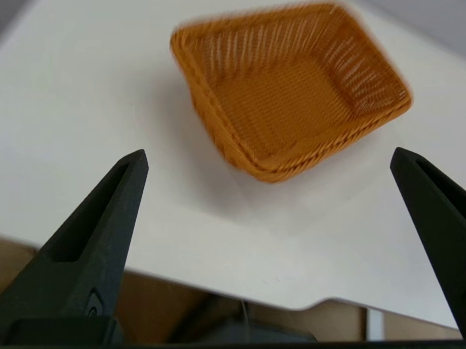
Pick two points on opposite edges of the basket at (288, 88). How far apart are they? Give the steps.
Actual size ≈ 19.1 cm
Edge pixels: (251, 13), (333, 154)
Size in pixels = √((333 - 251)² + (154 - 13)²) = 163 px
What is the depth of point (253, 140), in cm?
41.7
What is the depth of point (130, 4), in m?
0.411
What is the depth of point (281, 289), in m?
0.365
